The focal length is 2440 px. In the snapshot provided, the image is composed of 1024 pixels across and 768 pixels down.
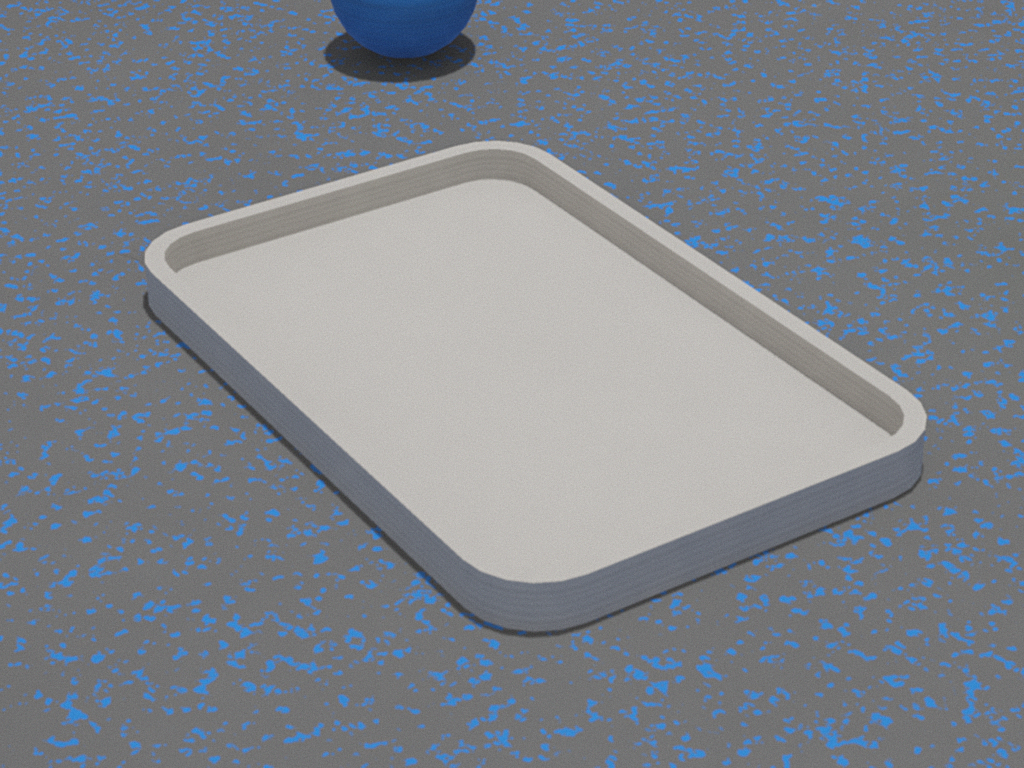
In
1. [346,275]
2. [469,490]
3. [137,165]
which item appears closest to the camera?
[469,490]

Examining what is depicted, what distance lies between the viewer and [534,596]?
18.24 inches

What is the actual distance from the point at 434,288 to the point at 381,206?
44mm

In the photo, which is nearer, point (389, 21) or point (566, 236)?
point (566, 236)

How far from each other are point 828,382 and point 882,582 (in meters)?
0.068

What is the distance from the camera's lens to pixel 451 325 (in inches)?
22.12

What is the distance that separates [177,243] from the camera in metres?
0.582

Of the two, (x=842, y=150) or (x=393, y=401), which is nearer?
(x=393, y=401)

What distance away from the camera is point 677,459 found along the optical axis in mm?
513

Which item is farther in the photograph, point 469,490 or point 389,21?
point 389,21

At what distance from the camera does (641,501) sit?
50.0 centimetres

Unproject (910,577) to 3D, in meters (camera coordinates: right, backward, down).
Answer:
(0.079, -0.481, 0.038)

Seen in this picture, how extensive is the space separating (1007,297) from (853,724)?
166 mm

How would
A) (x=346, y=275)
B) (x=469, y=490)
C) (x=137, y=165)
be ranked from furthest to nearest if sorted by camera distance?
(x=137, y=165), (x=346, y=275), (x=469, y=490)

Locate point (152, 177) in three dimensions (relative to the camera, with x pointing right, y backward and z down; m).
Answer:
(-0.094, -0.635, -0.054)

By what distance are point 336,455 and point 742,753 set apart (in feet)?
0.381

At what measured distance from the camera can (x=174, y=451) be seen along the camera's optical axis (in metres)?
0.523

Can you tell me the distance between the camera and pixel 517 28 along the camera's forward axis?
0.716m

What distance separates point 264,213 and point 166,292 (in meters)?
0.042

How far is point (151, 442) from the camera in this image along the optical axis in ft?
1.727

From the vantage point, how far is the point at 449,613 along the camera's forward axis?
1.552 ft

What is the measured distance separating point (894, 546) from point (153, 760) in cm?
15.5

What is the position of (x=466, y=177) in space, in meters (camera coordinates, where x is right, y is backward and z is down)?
(-0.012, -0.623, -0.053)
